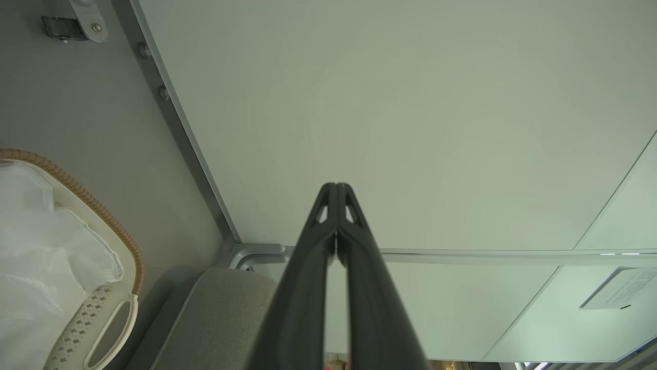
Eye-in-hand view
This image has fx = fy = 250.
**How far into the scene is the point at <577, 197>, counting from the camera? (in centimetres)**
64.2

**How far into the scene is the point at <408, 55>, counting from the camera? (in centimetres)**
48.8

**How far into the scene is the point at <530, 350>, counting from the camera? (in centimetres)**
119.6

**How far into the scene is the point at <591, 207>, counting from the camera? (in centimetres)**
65.8

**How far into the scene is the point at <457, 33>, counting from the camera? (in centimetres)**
45.5

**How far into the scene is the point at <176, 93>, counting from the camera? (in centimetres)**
57.7

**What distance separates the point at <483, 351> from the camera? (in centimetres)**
126.5

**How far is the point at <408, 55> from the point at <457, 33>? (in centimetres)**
9.1

